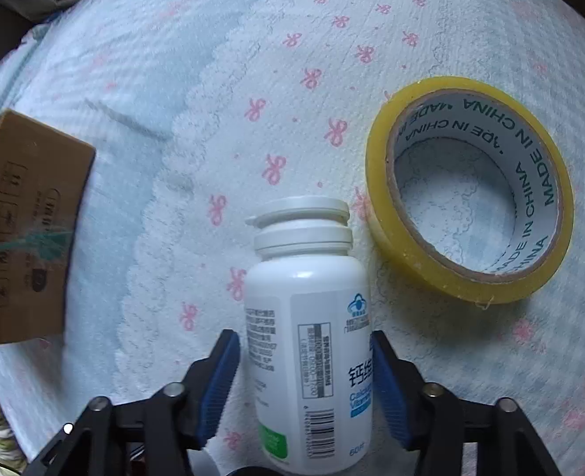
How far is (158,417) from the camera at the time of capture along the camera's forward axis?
0.057 metres

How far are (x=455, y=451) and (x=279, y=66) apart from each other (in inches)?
7.42

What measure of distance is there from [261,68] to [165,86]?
0.074 m

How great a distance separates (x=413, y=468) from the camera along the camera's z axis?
0.299ft

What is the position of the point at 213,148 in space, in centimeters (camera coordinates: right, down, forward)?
(-4.3, -4.9, 13.8)

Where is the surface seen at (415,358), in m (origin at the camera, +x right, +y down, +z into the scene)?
(0.055, 0.052, 0.102)

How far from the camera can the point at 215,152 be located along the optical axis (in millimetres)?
138

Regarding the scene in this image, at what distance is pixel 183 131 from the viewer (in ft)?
0.476

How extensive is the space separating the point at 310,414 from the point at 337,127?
124 mm

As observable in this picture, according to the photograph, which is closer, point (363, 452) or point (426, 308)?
point (363, 452)

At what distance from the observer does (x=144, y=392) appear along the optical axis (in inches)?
5.20

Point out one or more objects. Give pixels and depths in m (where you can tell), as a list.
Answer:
- brown cardboard box [23, 231]
- yellow tape roll [472, 187]: 0.108 m
- white pill bottle [309, 346]: 0.076 m

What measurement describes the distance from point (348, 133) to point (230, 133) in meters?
0.062

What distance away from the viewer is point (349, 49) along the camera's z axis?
0.130 meters

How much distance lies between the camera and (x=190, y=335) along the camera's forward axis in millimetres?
129

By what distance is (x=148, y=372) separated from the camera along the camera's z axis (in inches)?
5.22

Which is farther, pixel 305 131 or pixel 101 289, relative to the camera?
pixel 101 289

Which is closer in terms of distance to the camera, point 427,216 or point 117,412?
point 117,412
